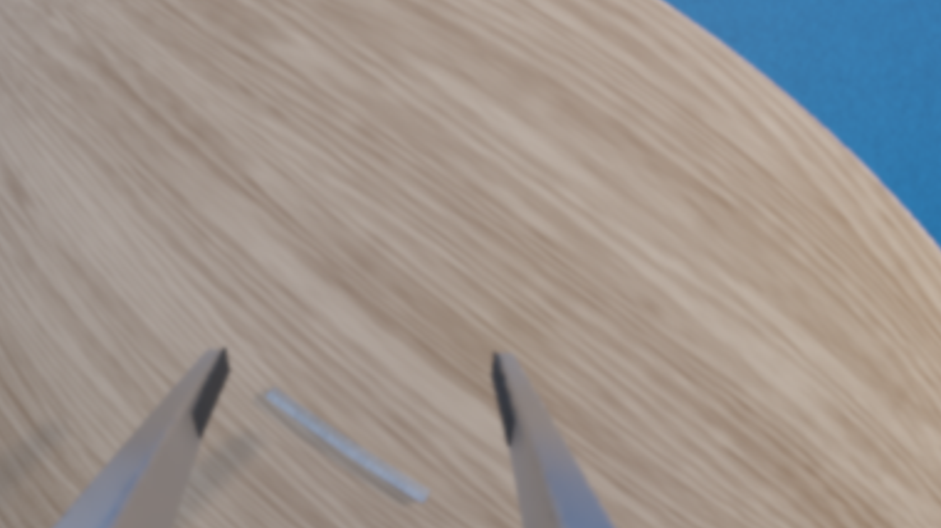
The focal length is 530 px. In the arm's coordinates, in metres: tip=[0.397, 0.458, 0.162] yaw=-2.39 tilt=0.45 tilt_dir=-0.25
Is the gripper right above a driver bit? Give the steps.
Driver bit: pixel (349, 445)
Going straight down, the gripper lands at: (417, 319)
Error right in the image: about -0.025 m
Error up in the image: about -0.049 m
Image right, in the arm's axes = (cos(yaw), sin(yaw)) = (cos(-2.39), sin(-2.39)) = (-0.731, -0.683)
Image up, in the arm's axes = (-sin(yaw), cos(yaw)) = (0.683, -0.731)
Move = error right * image right + error up * image up = -0.025 * (-0.731, -0.683) + (-0.049) * (0.683, -0.731) = (-0.015, 0.053) m
New position = tip + move = (0.397, 0.458) + (-0.015, 0.053) = (0.382, 0.511) m
Distance to move = sqrt((-0.015)^2 + 0.053^2) = 0.055 m
Lined up (within 0.02 m)? 0.055 >= 0.02, so no
